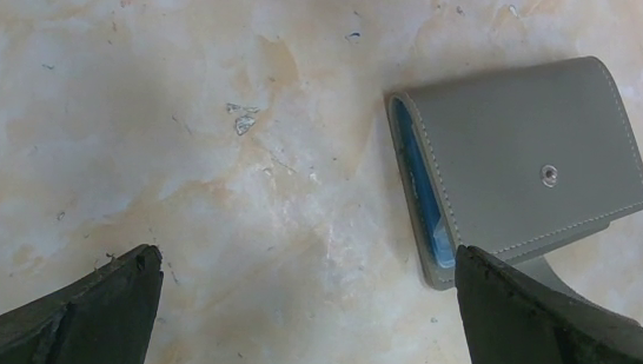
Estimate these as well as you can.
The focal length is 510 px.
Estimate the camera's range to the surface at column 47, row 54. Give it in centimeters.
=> 16.1 cm
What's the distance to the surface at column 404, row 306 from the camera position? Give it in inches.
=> 8.1 in
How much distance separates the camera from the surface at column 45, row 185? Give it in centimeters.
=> 15.8 cm
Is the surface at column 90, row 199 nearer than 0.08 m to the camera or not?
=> No
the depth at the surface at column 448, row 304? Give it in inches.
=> 8.4 in
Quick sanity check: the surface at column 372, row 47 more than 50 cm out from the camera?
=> No
